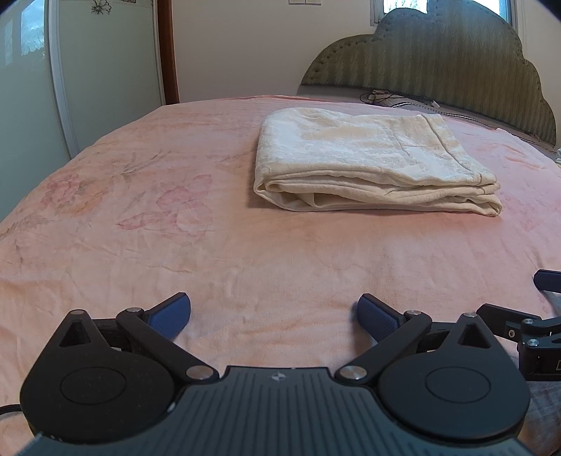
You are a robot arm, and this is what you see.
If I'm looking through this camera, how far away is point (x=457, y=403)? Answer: 1.7 inches
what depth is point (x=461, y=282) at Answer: 6.6 inches
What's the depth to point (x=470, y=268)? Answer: 7.0 inches
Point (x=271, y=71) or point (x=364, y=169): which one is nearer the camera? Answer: Point (x=364, y=169)
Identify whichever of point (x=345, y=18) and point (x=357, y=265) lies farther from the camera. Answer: Point (x=345, y=18)
